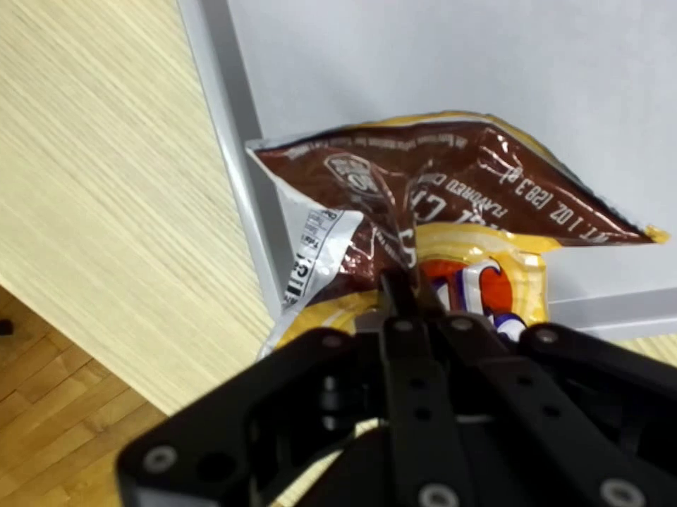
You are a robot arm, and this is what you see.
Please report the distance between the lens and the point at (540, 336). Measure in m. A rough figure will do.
0.12 metres.
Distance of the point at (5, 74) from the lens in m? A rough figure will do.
0.27 metres.
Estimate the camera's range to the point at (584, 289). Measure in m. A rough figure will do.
0.30 metres.
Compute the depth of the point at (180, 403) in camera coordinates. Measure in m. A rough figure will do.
0.36 metres.
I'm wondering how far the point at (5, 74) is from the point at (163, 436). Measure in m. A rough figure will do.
0.27 metres.
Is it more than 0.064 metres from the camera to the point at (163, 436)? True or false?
True.
